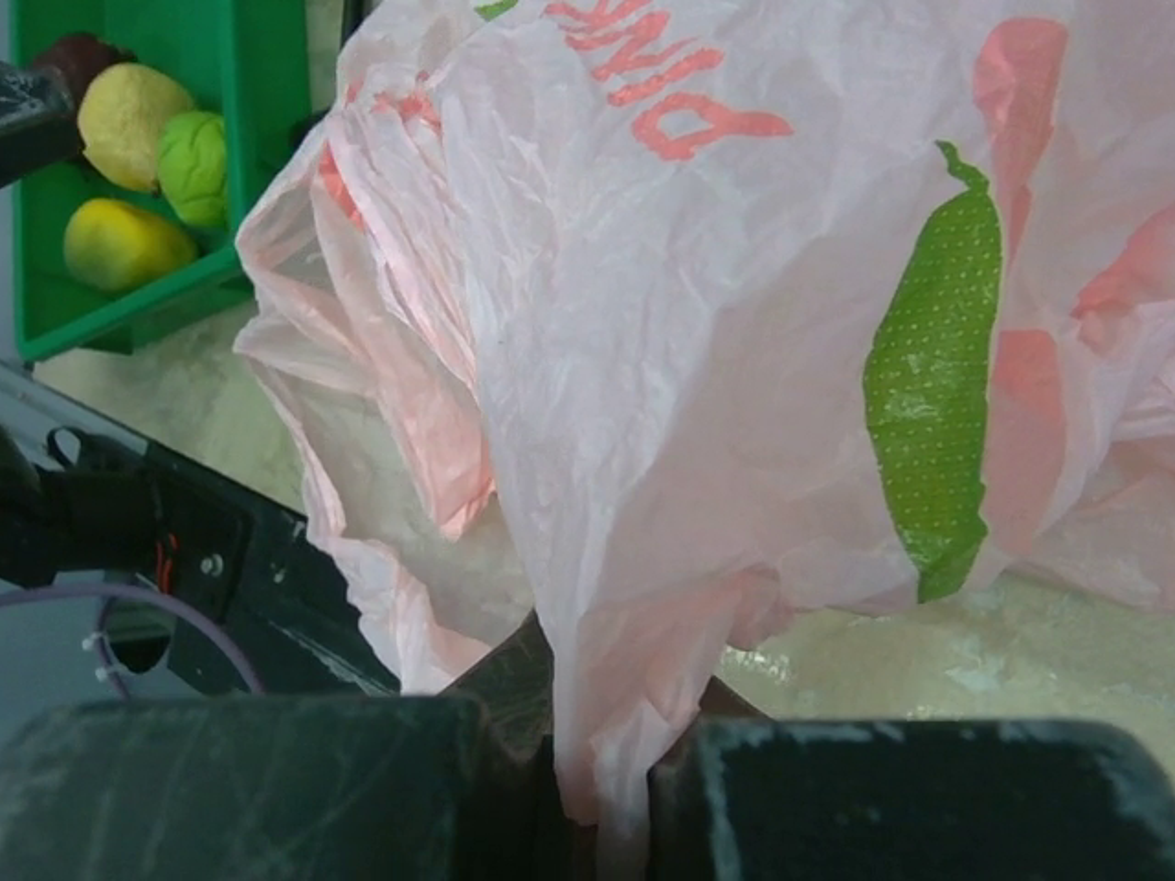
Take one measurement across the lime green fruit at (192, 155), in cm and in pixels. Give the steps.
Physical size ≈ 6.3 cm
Edge pixels: (192, 111), (192, 224)
Apparent size = 224 - 111 = 113 px
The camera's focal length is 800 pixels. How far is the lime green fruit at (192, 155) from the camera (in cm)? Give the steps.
Depth = focal length · physical size / apparent size = 800 · 6.3 / 113 = 44.6 cm
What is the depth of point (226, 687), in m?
0.475
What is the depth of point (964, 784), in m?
0.031
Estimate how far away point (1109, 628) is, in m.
0.258
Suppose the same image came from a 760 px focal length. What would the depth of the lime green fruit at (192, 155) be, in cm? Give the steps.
Depth = focal length · physical size / apparent size = 760 · 6.3 / 113 = 42.4 cm
